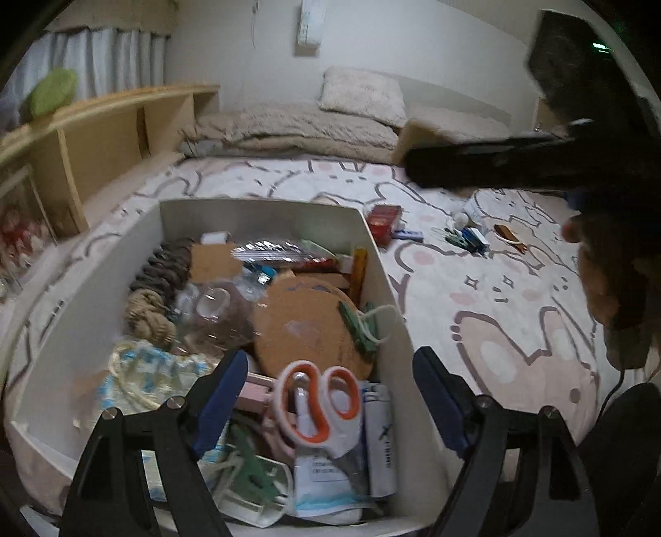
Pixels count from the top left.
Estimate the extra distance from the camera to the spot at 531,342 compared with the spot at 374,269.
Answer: 2.1 inches
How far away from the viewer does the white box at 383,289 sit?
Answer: 8.0 inches
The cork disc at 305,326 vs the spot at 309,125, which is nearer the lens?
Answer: the cork disc at 305,326
